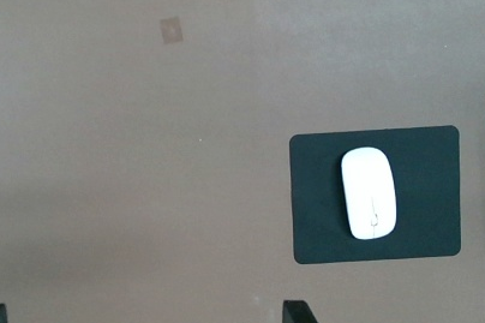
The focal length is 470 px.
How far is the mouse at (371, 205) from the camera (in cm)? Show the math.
Real size: about 11.1 cm
Edge pixels: (363, 148), (376, 238)
Size in the image = sqrt((376 - 363)^2 + (238 - 148)^2) = 91 px
Distance = focal length * real size / size in the image = 470 * 11.1 / 91 = 57.3 cm
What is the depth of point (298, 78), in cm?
55.7
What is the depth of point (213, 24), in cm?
55.3
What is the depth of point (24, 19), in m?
0.56
